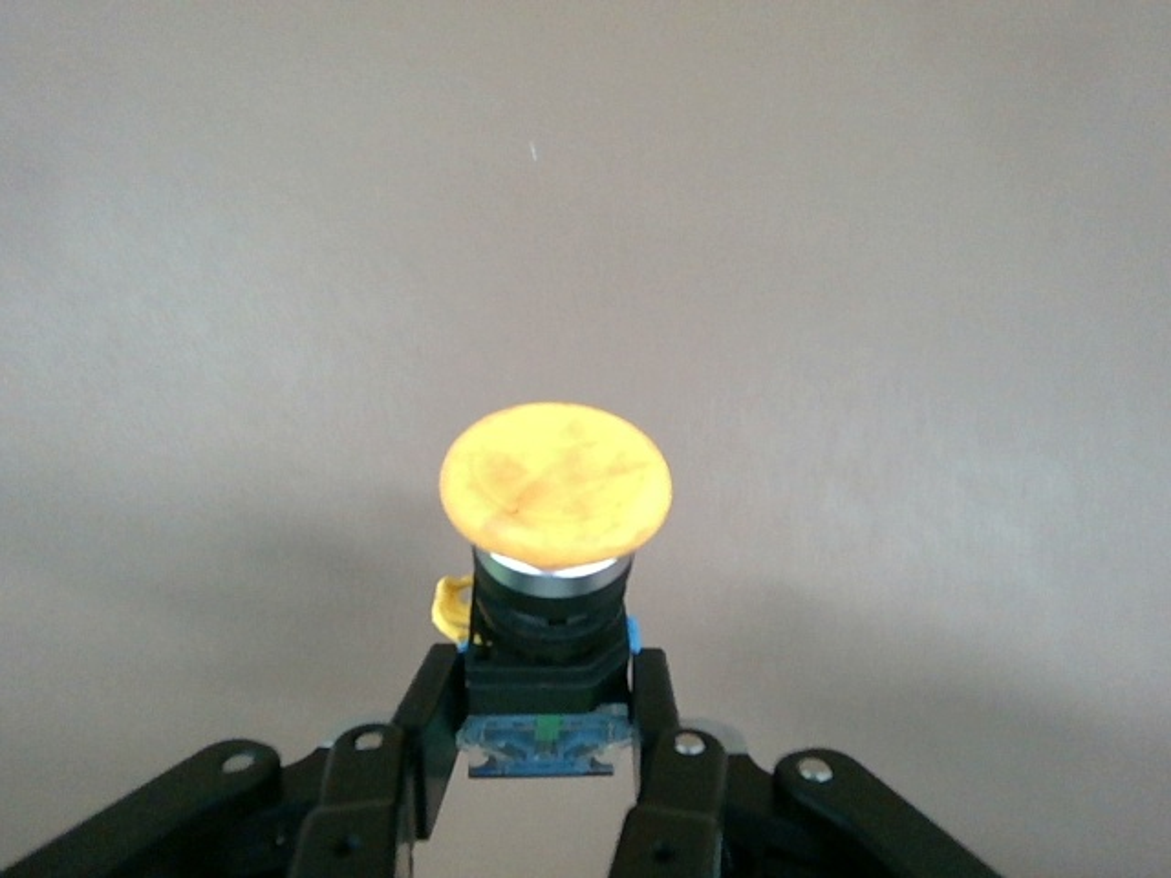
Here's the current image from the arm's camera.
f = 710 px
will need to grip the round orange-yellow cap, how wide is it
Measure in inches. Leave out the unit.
1.5
